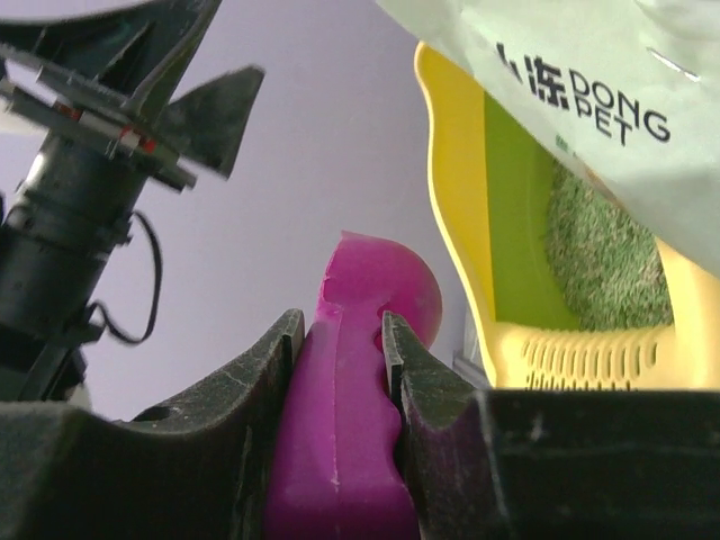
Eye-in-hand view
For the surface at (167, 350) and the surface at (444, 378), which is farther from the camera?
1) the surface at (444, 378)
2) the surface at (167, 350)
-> 2
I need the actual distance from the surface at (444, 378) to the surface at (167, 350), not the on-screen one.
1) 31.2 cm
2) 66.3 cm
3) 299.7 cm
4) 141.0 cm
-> 2
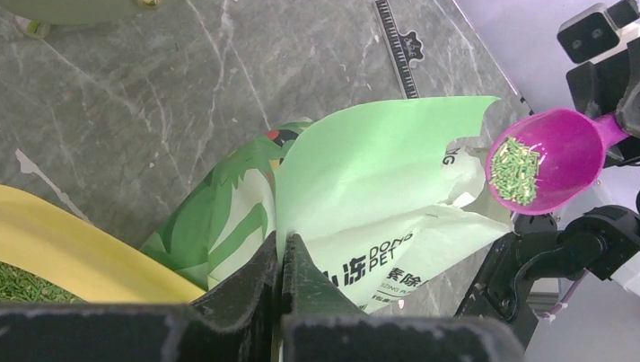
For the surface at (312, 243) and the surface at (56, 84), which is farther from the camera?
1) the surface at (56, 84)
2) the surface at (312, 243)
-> 1
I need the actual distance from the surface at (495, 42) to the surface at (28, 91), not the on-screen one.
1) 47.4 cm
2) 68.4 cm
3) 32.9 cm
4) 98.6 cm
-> 2
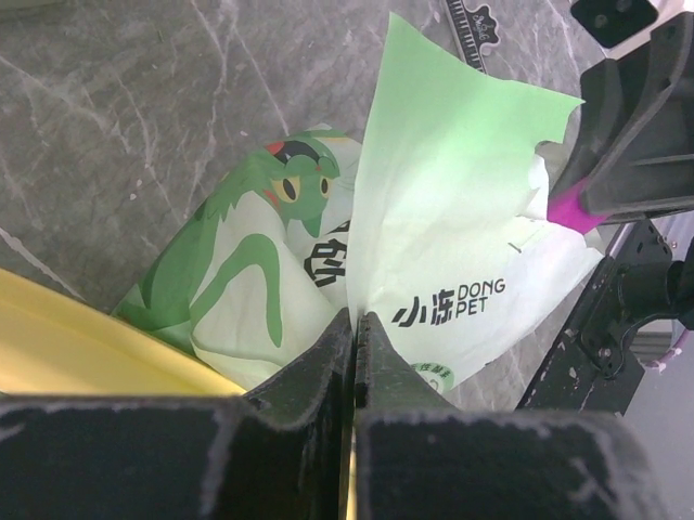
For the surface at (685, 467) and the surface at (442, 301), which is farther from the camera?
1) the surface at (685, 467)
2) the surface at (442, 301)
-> 1
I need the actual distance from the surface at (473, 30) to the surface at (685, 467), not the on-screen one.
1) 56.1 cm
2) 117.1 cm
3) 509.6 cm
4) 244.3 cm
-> 1
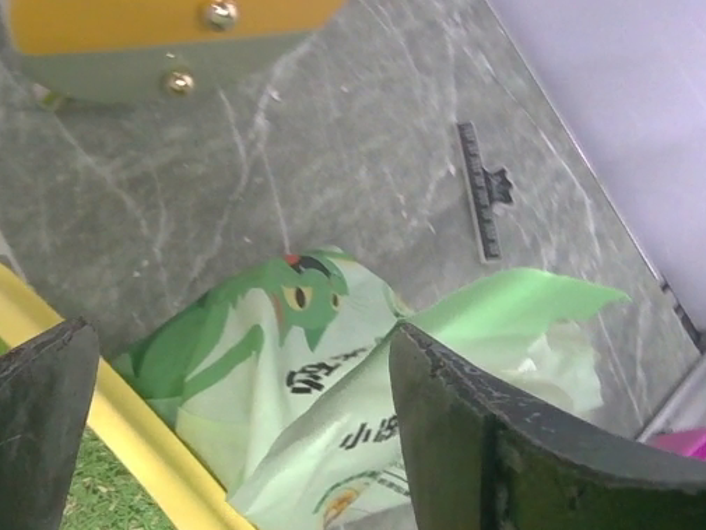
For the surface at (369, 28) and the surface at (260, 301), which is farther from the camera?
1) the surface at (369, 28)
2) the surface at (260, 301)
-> 1
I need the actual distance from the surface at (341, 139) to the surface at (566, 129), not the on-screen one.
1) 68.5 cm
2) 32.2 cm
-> 2
